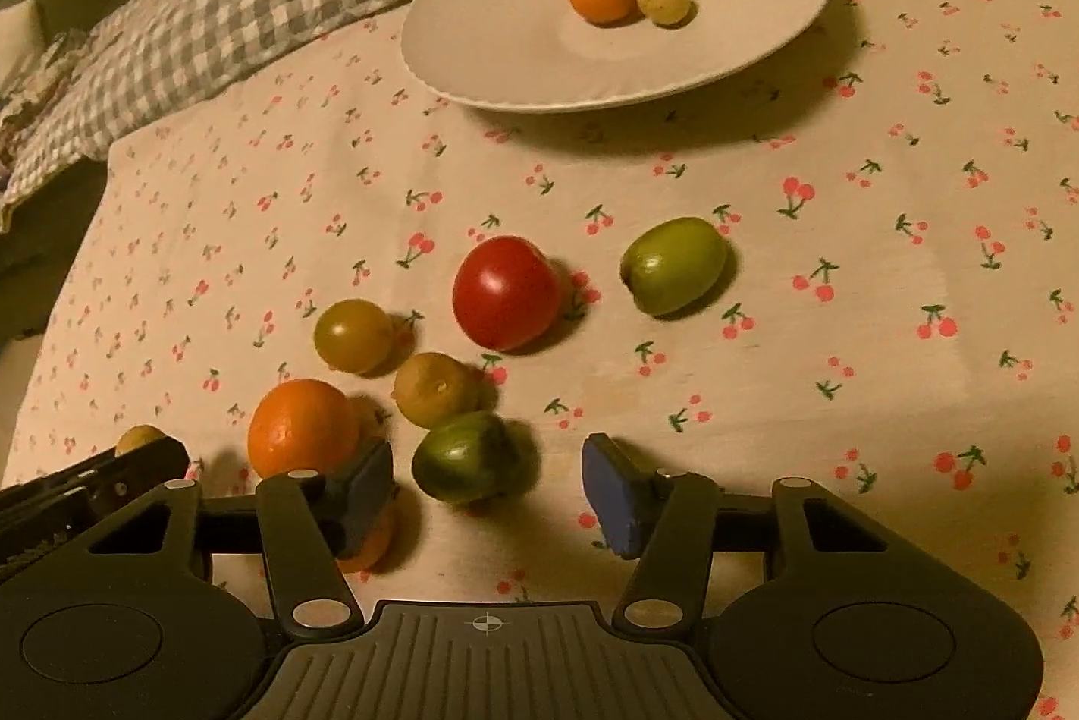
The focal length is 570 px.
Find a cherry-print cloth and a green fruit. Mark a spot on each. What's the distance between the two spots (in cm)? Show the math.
Cherry-print cloth: at (895, 179), depth ≈ 16.4 cm
Green fruit: at (671, 265), depth ≈ 16.6 cm
Offset in the image plane ≈ 9.9 cm
Depth offset = 16.6 - 16.4 = 0.2 cm
Distance = √(offset in the image plane² + depth offset²) = √(9.9² + 0.2²) = 9.9 cm
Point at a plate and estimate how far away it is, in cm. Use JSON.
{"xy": [494, 36], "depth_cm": 26.7}
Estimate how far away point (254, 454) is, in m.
0.184
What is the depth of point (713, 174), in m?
0.196
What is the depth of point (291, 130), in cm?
33.4
